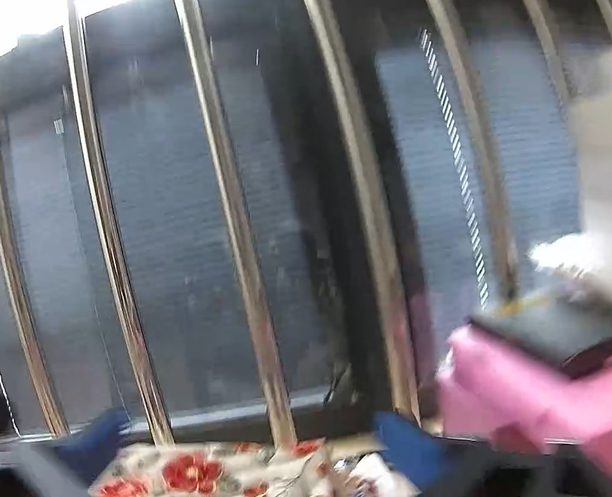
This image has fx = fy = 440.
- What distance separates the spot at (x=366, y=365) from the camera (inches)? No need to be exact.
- 19 inches
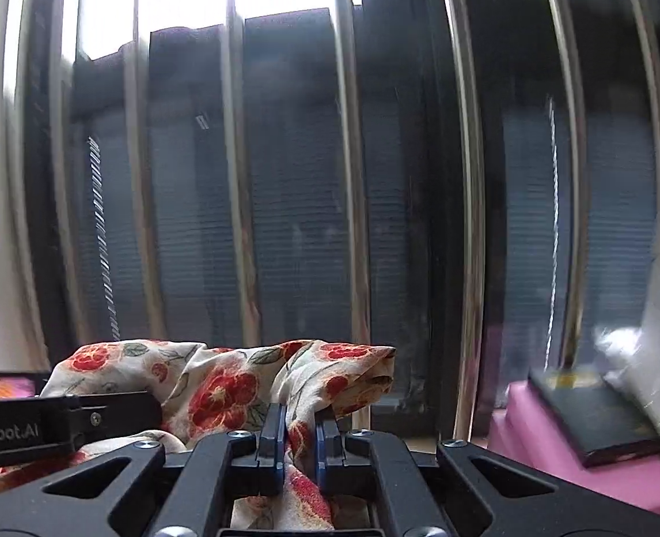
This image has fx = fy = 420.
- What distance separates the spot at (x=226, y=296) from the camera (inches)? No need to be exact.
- 21 inches
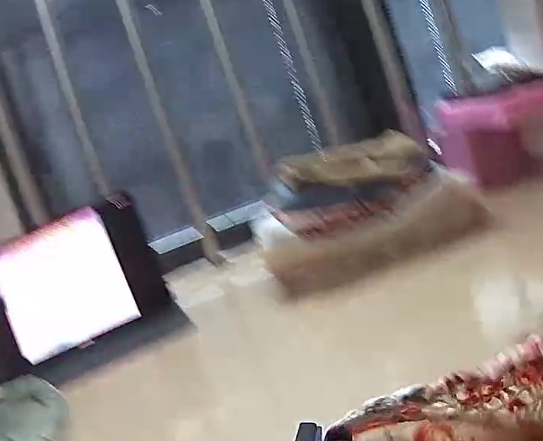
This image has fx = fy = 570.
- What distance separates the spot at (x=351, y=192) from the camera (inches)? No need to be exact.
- 27 inches
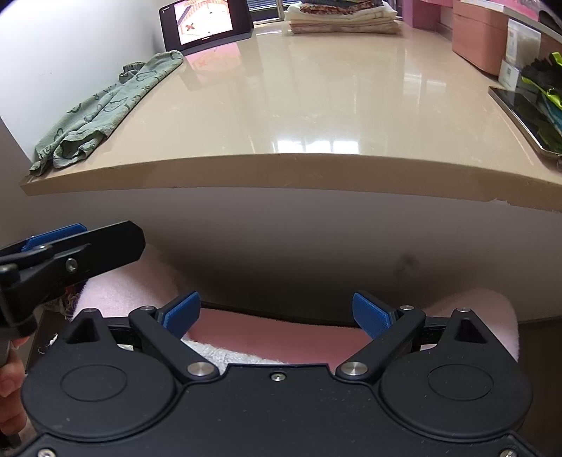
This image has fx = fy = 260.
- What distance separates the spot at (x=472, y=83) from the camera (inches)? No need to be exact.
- 11 inches
